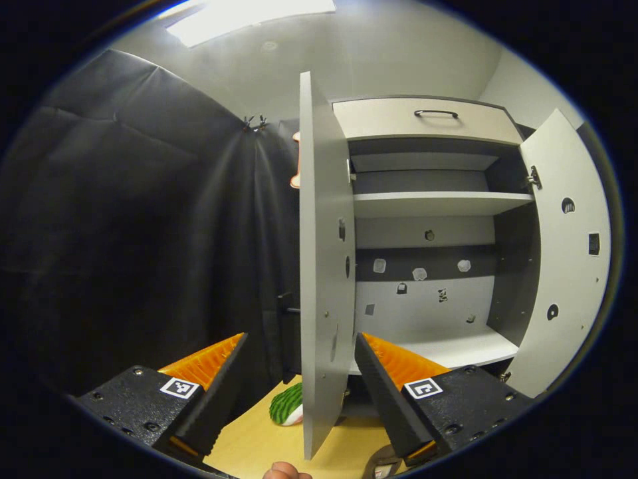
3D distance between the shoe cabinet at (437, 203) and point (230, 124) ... 0.812 m.
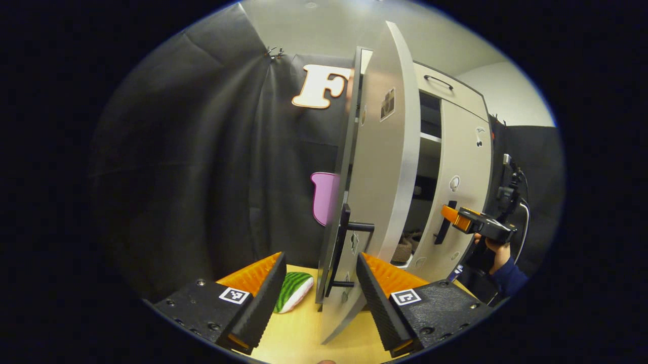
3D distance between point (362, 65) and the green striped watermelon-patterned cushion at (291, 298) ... 0.833 m.
